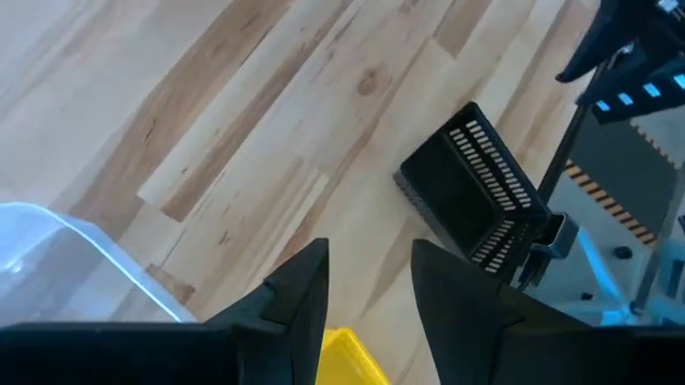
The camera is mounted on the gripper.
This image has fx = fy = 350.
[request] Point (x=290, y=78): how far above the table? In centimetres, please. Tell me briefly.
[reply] Its height is 0.0 centimetres.
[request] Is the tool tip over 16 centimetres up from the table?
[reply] yes
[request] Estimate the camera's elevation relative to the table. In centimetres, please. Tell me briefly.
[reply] It's 33.9 centimetres up.
